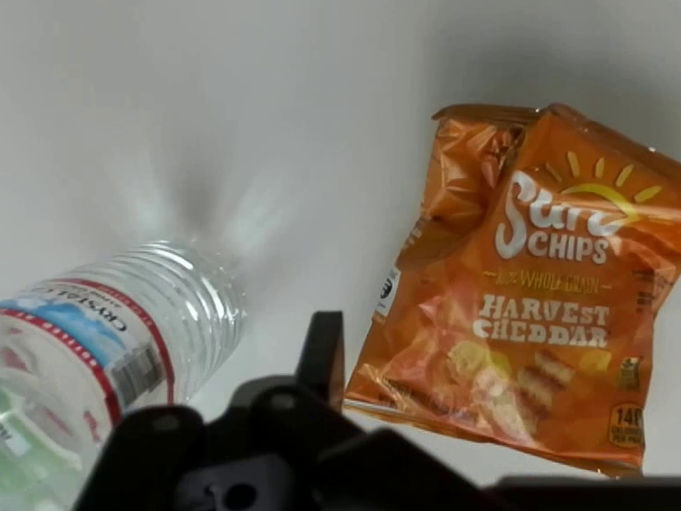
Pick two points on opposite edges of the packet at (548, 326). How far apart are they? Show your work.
Actual span ≈ 13.4 cm
Endpoints: (510, 445), (612, 130)
Span in the image = √((612 - 510)² + (445 - 130)²) = 331 px
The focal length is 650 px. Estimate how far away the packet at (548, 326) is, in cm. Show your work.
Depth = focal length × actual span / span in the image = 650 × 13.4 / 331 = 26.3 cm
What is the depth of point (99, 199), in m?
0.30
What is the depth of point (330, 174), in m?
0.29
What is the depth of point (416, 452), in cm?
9.3
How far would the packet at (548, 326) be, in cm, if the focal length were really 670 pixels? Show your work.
Depth = focal length × actual span / span in the image = 670 × 13.4 / 331 = 27.1 cm
